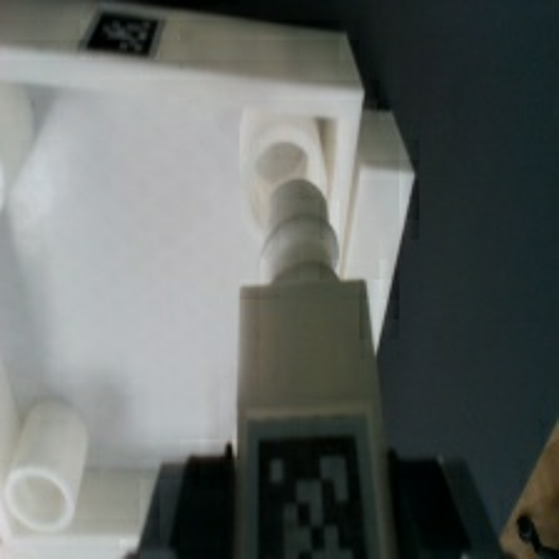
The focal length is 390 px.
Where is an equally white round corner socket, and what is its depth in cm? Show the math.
Location: (275, 150)
Edge pixels: (242, 174), (323, 160)
Span in the image = sqrt((323 - 242)**2 + (174 - 160)**2) = 82 px
Real span ~ 3.0 cm
Distance from the camera = focal length * real span / span in the image = 390 * 3.0 / 82 = 14.3 cm
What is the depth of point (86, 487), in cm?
22.7
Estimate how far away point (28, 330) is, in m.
0.20
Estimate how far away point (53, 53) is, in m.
0.12
